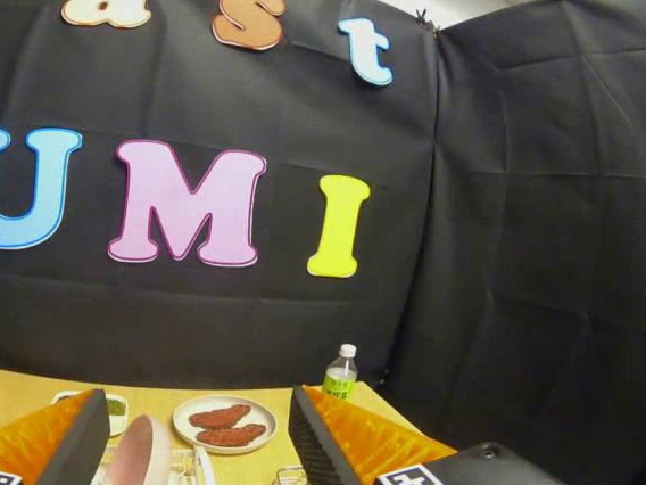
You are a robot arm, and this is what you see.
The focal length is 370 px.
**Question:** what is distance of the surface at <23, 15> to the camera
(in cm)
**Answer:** 52.1

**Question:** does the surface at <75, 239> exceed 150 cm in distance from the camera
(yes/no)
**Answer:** no

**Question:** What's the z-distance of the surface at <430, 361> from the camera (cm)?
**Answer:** 102.8

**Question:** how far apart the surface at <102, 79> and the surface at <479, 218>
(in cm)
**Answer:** 105.7

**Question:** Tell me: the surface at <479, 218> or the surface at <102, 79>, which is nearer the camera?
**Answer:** surface at <102, 79>

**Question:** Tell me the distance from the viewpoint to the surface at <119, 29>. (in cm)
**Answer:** 65.9

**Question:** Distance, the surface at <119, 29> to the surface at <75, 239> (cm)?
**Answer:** 60.2

